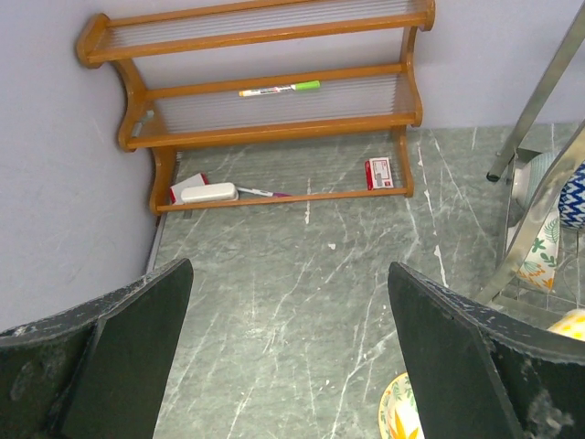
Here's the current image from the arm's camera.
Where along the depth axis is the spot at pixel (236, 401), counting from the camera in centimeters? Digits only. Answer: 52.3
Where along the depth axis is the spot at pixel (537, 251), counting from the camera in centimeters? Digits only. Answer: 45.8
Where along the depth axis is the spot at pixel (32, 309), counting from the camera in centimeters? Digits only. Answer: 42.2
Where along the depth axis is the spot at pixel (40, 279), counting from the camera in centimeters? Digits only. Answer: 43.5
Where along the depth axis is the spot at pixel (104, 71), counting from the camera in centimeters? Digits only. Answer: 57.2
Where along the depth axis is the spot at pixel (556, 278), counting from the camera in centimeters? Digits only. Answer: 56.4
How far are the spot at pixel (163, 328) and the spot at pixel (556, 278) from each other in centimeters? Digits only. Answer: 64.8
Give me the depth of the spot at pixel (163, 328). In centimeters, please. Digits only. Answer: 11.5
